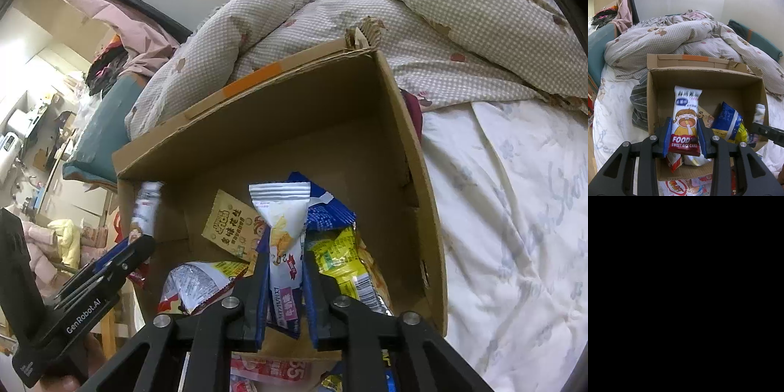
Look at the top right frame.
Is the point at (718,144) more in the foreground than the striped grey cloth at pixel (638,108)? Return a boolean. True
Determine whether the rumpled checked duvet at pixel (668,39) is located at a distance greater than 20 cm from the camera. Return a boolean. True
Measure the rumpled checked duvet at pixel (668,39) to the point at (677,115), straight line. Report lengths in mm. The distance is about 296 mm.
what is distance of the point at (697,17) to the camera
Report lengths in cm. Roughly 85.8 cm.
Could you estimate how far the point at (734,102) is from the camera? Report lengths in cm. I'd say 26.6 cm.
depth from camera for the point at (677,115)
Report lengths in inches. Approximately 4.4 in.
